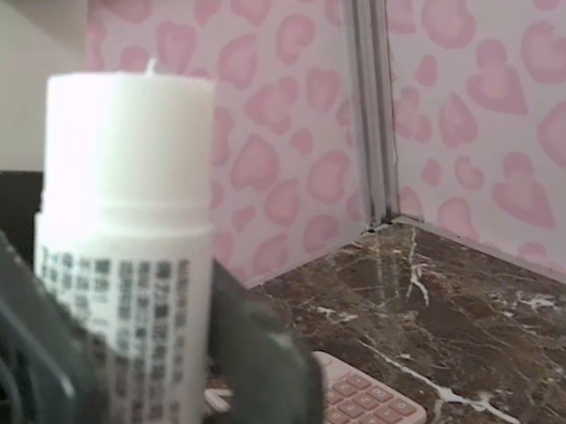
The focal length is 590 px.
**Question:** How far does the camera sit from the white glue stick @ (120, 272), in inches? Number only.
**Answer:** 2.8

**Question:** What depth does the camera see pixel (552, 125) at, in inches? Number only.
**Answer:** 28.5

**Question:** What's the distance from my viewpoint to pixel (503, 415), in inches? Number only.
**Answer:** 22.3

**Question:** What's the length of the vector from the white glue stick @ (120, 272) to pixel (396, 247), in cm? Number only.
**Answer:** 76.4

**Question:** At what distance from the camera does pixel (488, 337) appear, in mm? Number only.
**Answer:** 656

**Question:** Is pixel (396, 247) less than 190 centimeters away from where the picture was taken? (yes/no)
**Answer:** Yes.

